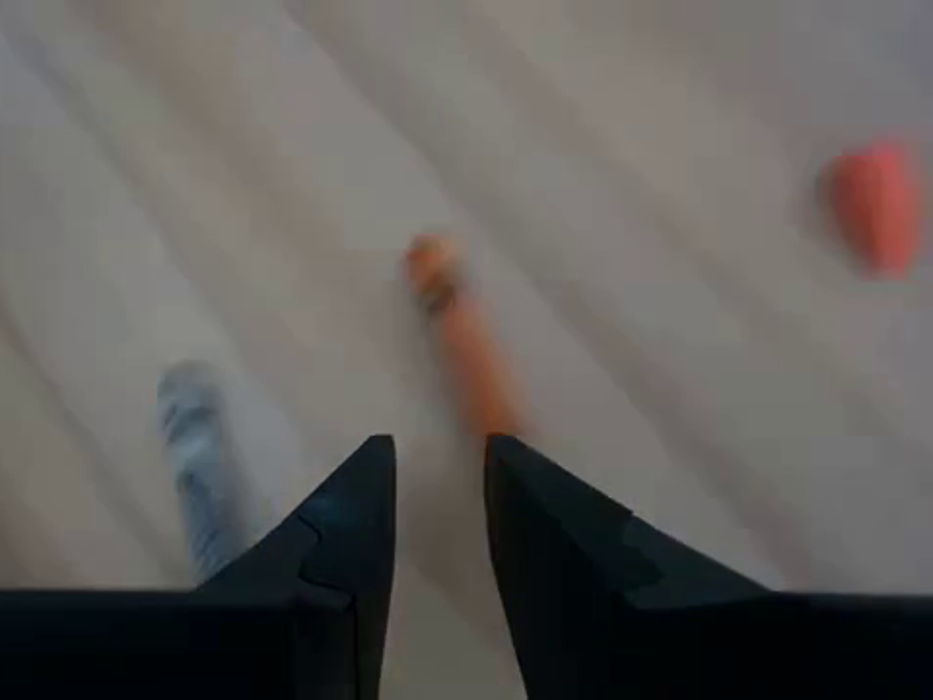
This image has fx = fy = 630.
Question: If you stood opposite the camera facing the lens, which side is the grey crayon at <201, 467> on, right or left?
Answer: right

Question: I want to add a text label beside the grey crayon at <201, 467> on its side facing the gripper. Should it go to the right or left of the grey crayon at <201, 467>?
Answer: right

